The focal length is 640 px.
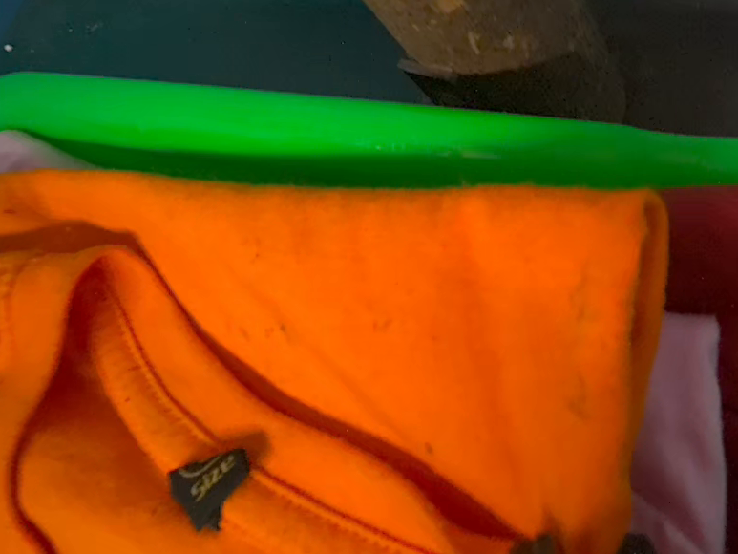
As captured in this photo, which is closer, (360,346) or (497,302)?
(497,302)

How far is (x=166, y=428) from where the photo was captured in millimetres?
157

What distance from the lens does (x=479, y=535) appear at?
11.6cm

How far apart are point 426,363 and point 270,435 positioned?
0.038 metres

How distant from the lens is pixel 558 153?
13.9 cm

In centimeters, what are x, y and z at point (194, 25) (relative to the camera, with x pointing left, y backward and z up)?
(9.3, -39.7, 13.4)

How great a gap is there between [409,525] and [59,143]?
0.172m

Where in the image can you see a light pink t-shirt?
[691, 434]

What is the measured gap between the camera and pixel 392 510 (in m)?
0.126

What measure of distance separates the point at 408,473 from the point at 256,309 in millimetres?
51

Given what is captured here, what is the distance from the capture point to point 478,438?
11.8 centimetres

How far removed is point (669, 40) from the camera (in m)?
0.224

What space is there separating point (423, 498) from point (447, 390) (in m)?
0.019

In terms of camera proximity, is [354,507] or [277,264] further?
[277,264]

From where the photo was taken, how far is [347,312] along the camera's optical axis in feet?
0.465

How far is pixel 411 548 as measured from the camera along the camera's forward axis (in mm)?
124

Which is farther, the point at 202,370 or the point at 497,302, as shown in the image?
the point at 202,370

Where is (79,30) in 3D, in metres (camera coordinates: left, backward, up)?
(0.171, -0.458, 0.145)
